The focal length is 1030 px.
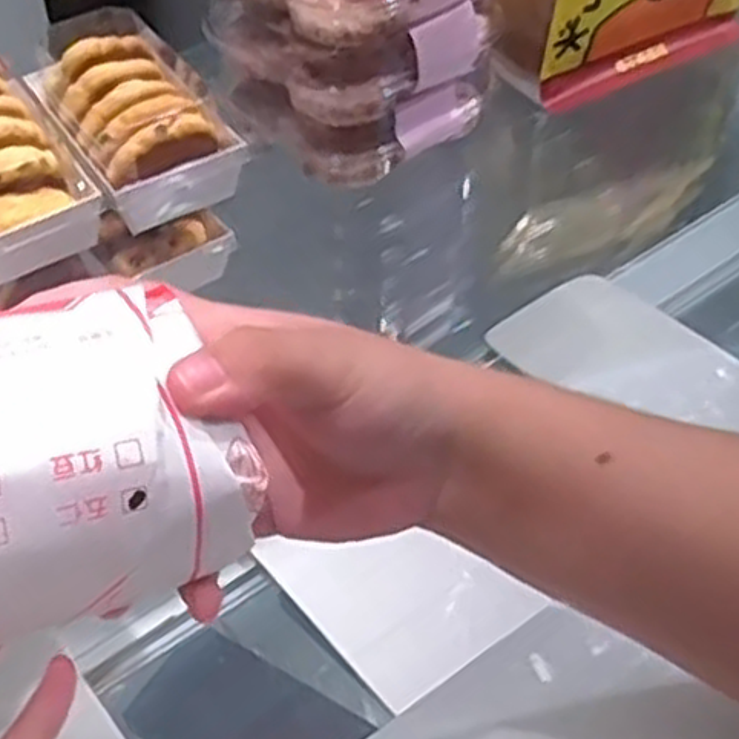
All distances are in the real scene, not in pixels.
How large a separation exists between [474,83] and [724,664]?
44.3cm

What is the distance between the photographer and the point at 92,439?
0.796 ft

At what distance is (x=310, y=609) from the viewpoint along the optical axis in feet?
2.32

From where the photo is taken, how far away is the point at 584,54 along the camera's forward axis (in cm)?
69.9

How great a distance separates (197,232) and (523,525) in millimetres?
312

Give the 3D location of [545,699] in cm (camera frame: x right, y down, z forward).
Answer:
(7.0, 13.4, 42.6)

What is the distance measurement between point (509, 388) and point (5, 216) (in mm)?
277

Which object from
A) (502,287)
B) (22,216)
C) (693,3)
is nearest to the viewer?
(22,216)

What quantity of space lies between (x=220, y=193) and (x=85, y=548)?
1.032ft

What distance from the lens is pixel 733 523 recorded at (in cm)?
33.9

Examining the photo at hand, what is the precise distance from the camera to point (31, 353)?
0.25m

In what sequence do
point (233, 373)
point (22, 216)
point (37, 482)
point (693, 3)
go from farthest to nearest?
point (693, 3), point (22, 216), point (233, 373), point (37, 482)

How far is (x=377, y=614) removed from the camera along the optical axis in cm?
69.4

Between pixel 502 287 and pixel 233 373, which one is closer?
pixel 233 373

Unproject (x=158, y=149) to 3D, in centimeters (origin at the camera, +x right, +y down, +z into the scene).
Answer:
(-10.5, -10.9, 50.0)

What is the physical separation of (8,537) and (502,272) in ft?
2.23

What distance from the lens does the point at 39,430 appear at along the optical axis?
0.24 meters

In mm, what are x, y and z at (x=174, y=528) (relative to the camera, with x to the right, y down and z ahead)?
(-51, 41, 260)

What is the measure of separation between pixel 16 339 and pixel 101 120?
0.29 m

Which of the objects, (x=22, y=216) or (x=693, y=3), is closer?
(x=22, y=216)

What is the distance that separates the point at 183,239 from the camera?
0.57 meters

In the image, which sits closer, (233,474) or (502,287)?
(233,474)

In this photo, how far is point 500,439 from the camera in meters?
0.33
